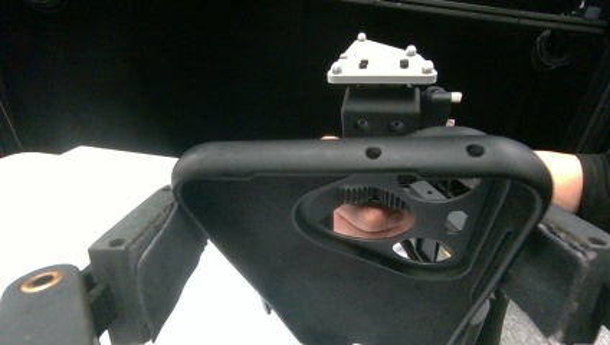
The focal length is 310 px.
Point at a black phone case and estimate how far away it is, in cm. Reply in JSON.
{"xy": [350, 293], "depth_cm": 8.8}
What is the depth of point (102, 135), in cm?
124.6
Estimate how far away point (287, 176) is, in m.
0.07
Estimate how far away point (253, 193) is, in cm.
7.4
